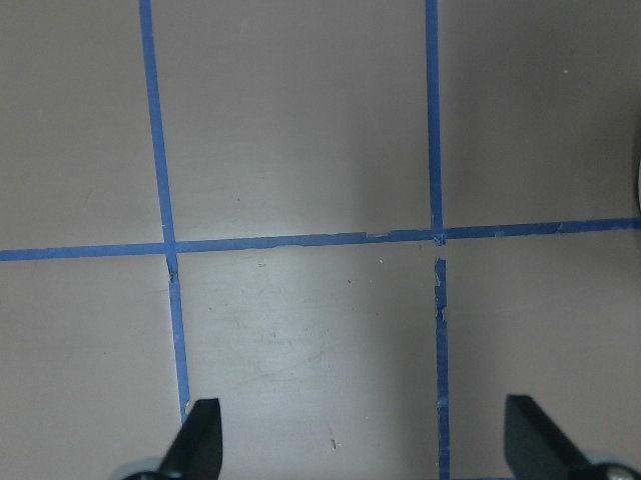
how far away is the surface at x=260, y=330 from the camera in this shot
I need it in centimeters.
42.4cm
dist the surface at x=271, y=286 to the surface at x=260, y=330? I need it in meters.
0.043m
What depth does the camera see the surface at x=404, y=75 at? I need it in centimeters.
38.9cm
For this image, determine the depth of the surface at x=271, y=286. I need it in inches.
16.5in
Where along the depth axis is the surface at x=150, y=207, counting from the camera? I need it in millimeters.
412mm
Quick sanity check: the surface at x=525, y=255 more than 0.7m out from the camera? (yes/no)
No
